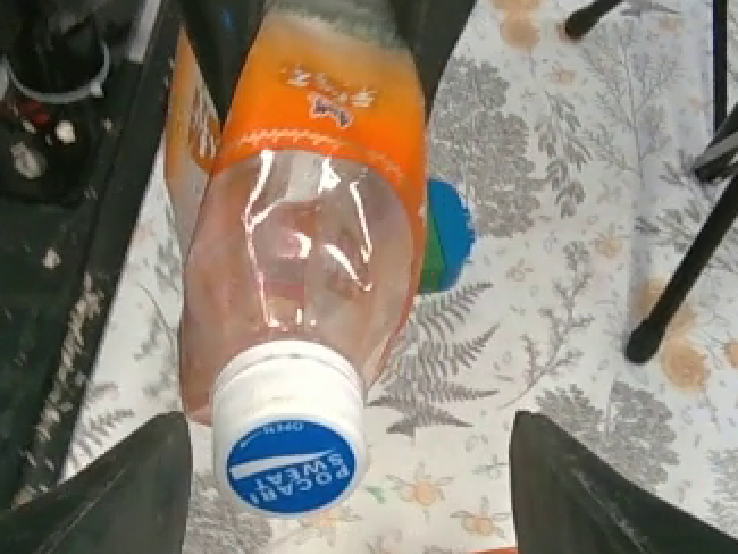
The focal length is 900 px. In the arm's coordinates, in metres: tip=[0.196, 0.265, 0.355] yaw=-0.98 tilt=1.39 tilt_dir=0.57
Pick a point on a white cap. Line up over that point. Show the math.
White cap: pixel (291, 455)
Going straight down, the gripper lands at: (341, 474)
Gap right in the picture ≈ -0.009 m
Gap up in the picture ≈ 0.003 m
Picture right, in the arm's axes = (cos(yaw), sin(yaw)) = (cos(-0.98), sin(-0.98)) = (0.557, -0.830)
Picture up, in the arm's axes = (-sin(yaw), cos(yaw)) = (0.830, 0.557)
Move = gap right * picture right + gap up * picture up = -0.009 * (0.557, -0.830) + 0.003 * (0.830, 0.557) = (-0.003, 0.009) m
Goal = tip + move = (0.196, 0.265) + (-0.003, 0.009) = (0.193, 0.274) m
Distance to move = sqrt((-0.003)^2 + 0.009^2) = 0.009 m
Lined up to begin with (within 0.02 m)? 0.009 < 0.02, so yes
